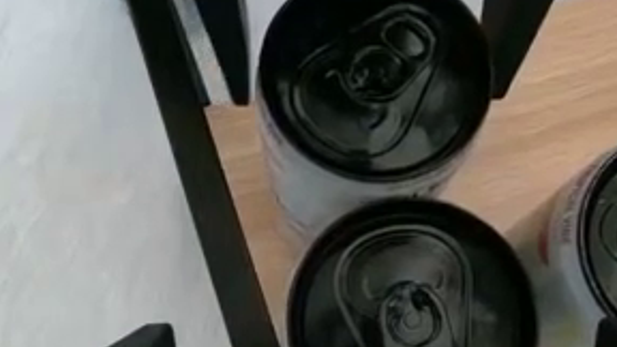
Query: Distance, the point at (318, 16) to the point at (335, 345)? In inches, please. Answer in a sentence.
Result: I'd say 2.9 inches.
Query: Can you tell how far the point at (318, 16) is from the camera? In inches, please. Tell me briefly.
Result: About 6.3 inches from the camera.
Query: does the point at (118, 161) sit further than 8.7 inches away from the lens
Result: yes
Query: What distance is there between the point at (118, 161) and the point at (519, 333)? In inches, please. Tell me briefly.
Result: Roughly 10.5 inches.
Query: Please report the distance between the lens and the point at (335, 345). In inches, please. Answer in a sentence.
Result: It's about 5.6 inches away.
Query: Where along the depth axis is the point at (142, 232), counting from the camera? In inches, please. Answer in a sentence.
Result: I'd say 13.9 inches.
